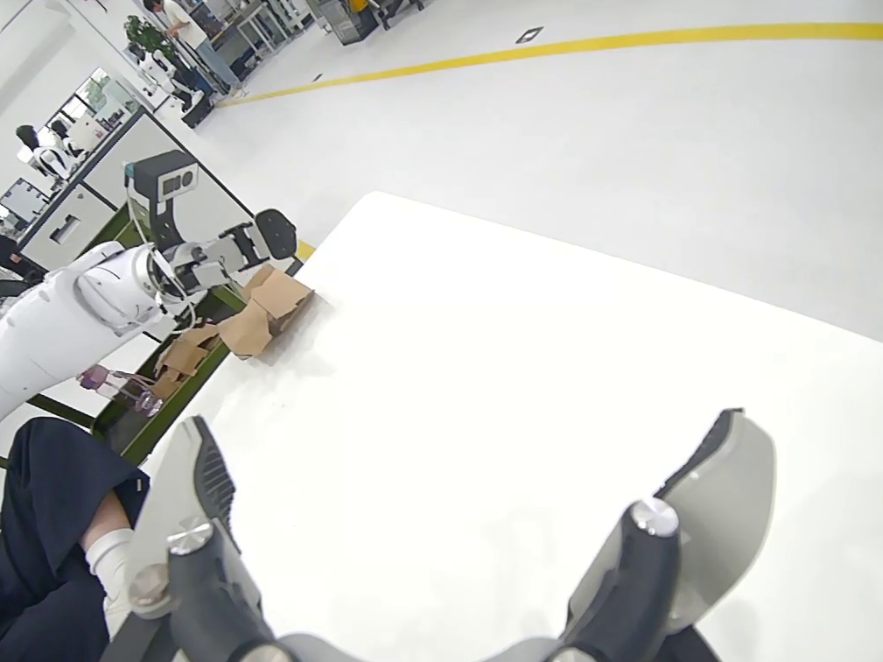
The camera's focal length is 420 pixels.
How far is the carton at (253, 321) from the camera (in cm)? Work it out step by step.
Physical span ~ 14.0 cm
Opposite edges: (230, 351), (289, 276)
Apparent span = sqrt((289 - 230)**2 + (351 - 276)**2) = 95 px
Depth = focal length * physical span / apparent span = 420 * 14.0 / 95 = 61.9 cm
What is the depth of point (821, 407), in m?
0.25
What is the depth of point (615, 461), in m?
0.31
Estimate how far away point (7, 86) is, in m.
4.37
